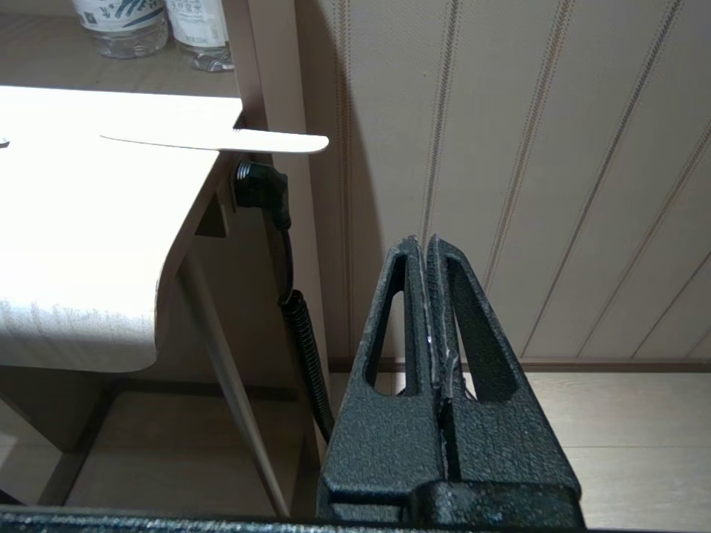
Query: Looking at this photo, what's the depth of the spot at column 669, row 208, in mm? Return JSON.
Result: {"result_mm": 778}
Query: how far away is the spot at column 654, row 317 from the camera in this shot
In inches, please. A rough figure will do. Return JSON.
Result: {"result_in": 40}
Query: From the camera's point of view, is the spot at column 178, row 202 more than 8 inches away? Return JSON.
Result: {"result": true}
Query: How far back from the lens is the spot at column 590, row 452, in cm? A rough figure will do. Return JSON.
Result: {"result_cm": 99}
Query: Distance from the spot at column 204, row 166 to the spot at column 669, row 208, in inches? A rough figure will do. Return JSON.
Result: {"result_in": 31}
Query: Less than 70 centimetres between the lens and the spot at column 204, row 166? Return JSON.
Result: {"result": true}
